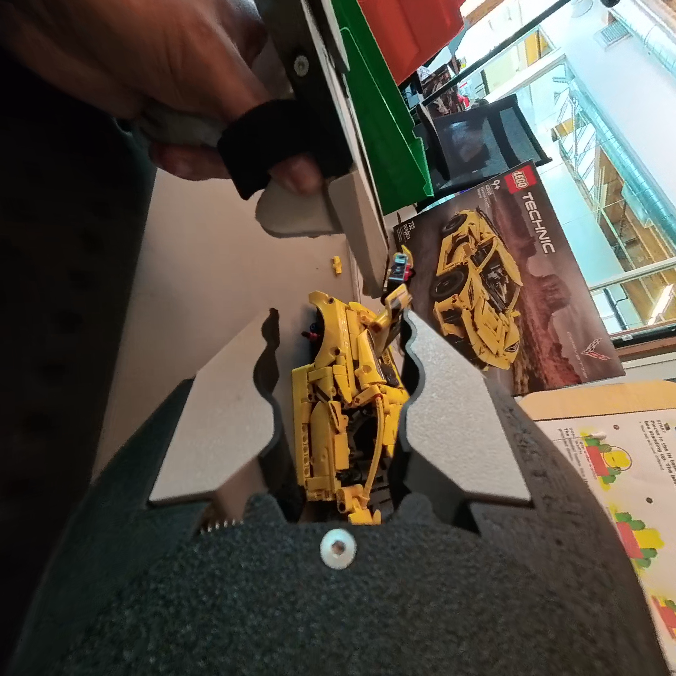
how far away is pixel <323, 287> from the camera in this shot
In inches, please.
13.5 in

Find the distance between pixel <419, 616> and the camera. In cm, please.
4.2 cm

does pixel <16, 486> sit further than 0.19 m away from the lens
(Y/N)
N

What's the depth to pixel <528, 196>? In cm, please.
50.3 cm

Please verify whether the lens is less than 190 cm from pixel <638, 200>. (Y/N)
N

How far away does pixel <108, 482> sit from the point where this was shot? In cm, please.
6.4 cm

